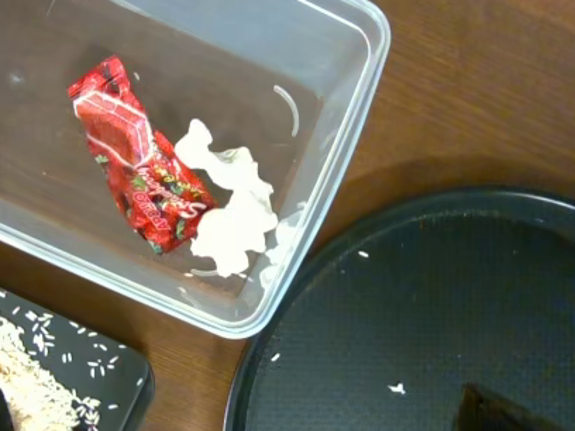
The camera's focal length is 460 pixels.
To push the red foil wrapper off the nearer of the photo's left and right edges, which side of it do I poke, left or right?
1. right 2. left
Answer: 1
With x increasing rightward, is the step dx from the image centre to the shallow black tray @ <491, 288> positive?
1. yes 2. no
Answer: 1
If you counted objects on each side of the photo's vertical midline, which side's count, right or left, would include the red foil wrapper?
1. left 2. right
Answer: 1
